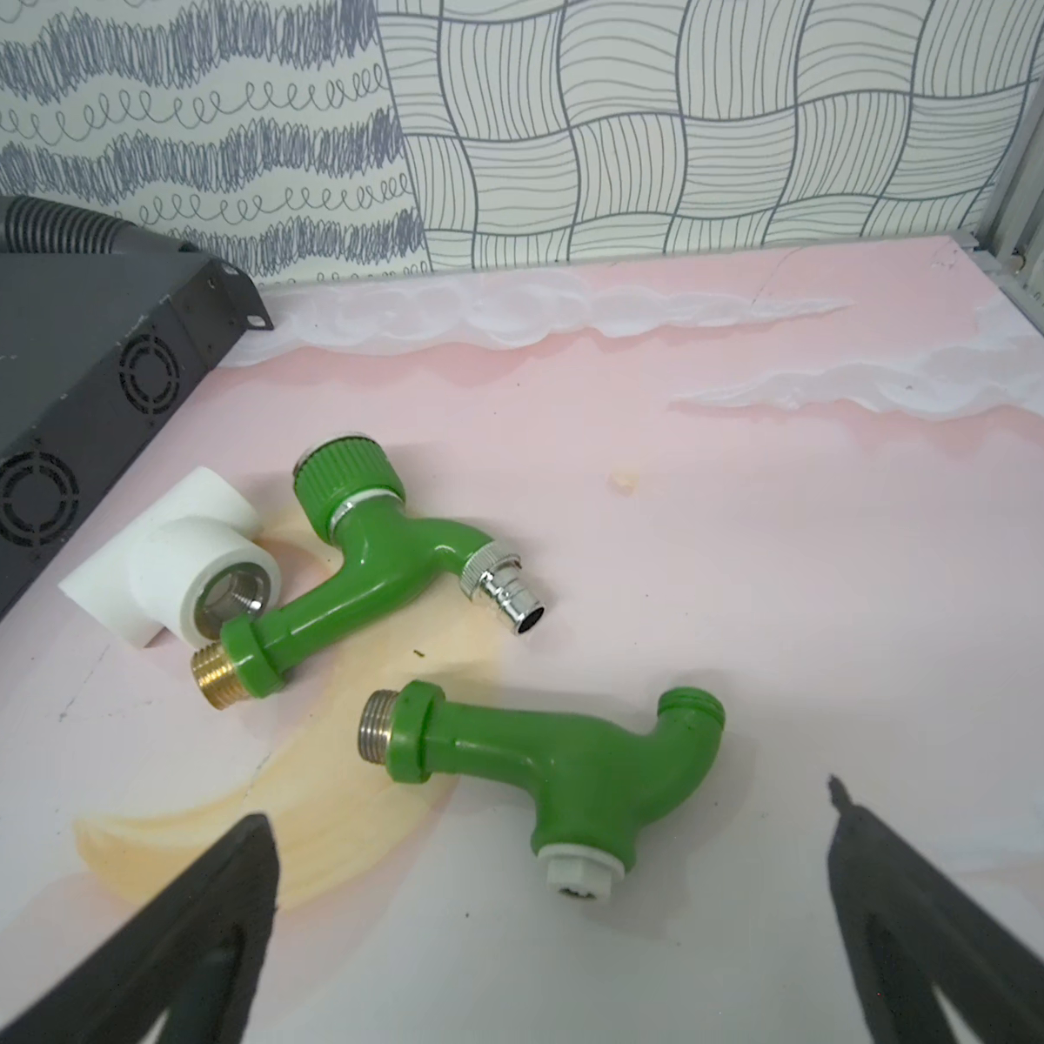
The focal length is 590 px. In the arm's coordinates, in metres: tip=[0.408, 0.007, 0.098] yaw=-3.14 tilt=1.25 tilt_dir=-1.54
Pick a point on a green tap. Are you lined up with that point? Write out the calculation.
Green tap: pixel (605, 777)
Where the gripper would land if lowered vertically: (572, 954)
Offset right in the picture ≈ 0.010 m
Offset up in the picture ≈ 0.034 m
Picture right, in the arm's axes = (cos(yaw), sin(yaw)) = (cos(-3.14), sin(-3.14)) = (-1.000, -0.002)
Picture up, in the arm's axes = (-sin(yaw), cos(yaw)) = (0.002, -1.000)
Move = offset right · picture right + offset up · picture up = 0.010 · (-1.000, -0.002) + 0.034 · (0.002, -1.000) = (-0.010, -0.034) m
New position = tip + move = (0.408, 0.007) + (-0.010, -0.034) = (0.398, -0.027) m
Length of the move = √((-0.010)² + (-0.034)²) = 0.035 m
Lined up (within 0.02 m)? 0.035 ≥ 0.02, so no
